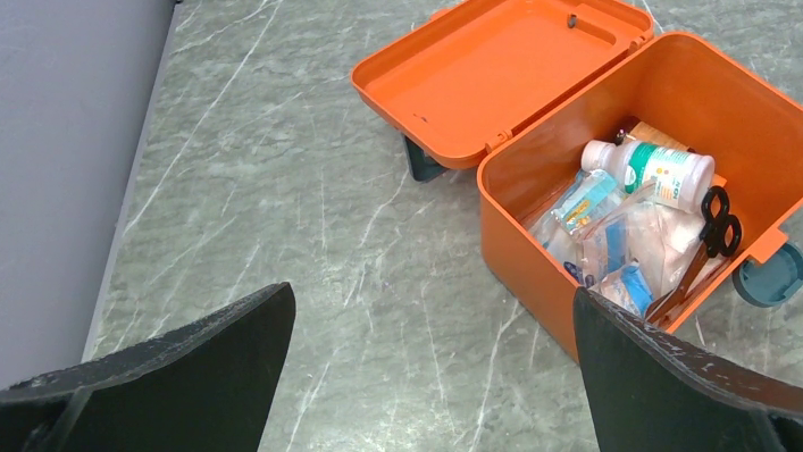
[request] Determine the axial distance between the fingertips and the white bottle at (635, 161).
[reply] 0.213 meters
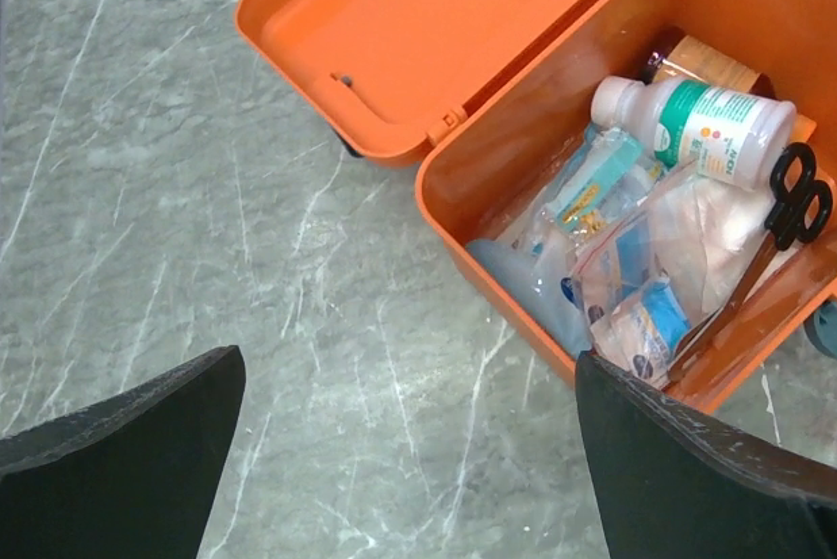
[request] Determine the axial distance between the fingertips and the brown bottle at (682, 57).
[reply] 0.236 meters
